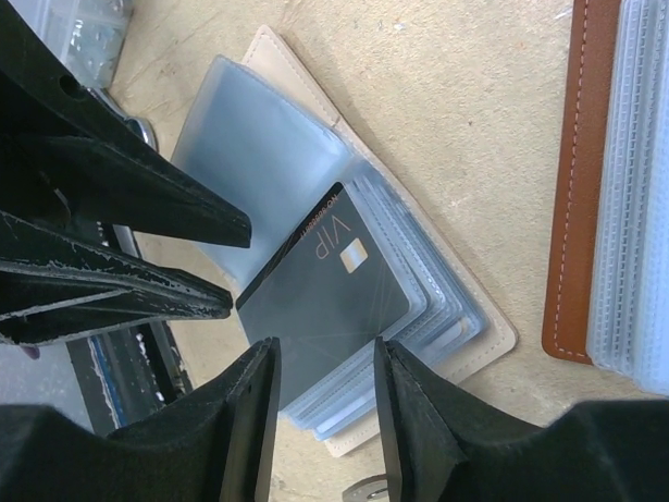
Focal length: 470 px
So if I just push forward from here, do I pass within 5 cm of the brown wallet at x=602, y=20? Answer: no
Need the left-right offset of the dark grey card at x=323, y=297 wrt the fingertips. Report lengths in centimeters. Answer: left 0.1 cm
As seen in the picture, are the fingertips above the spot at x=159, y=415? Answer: yes
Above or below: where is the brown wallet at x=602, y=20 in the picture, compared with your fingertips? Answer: above
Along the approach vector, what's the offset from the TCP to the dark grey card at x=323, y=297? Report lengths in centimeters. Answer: 3.4 cm
